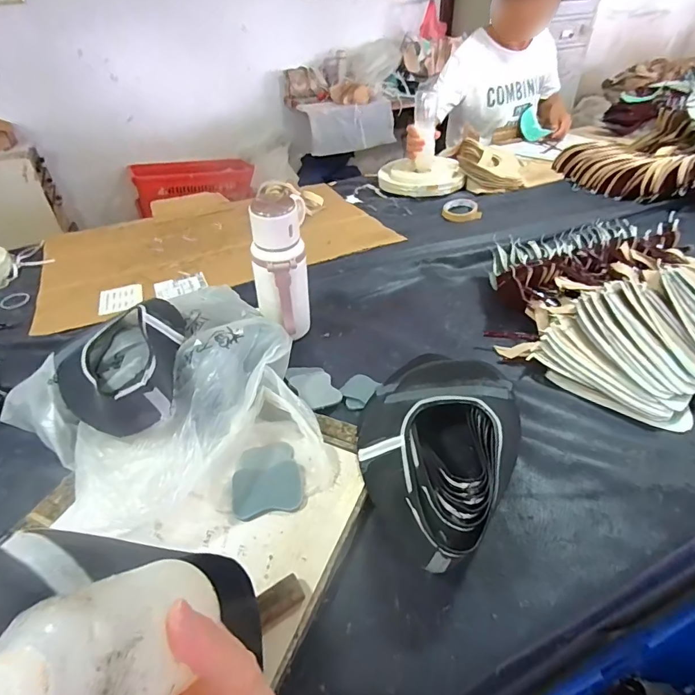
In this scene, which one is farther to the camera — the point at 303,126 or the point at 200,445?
the point at 303,126

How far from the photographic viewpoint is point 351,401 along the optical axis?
591 millimetres

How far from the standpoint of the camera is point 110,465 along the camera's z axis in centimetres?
46.8

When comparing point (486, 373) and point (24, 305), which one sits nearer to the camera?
point (486, 373)

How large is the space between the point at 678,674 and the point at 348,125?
2.268 m

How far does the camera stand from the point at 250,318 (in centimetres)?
62.9

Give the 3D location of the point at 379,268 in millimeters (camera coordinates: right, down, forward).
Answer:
(60, -155, 848)

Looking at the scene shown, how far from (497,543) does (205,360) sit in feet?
1.254

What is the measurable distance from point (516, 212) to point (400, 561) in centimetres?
87.8

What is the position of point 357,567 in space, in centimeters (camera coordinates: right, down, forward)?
(0.9, 21.9, 42.8)

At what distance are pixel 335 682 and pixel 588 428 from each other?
401 millimetres

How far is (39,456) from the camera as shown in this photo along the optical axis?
1.748 ft

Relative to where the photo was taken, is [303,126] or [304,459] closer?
[304,459]

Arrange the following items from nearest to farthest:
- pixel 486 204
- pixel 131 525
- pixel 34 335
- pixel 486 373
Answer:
pixel 131 525 < pixel 486 373 < pixel 34 335 < pixel 486 204

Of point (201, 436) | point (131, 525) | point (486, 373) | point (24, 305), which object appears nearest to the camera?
point (131, 525)

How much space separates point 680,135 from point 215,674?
4.750ft

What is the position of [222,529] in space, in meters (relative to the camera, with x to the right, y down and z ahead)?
(-0.130, 0.188, 0.441)

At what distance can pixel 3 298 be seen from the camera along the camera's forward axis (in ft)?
2.795

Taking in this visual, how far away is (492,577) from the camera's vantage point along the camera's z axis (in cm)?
41.5

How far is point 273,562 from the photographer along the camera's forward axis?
41.5cm

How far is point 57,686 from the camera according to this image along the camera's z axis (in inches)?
5.90

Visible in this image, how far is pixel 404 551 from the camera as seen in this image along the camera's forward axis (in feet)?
1.429

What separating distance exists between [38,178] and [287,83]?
4.282 feet
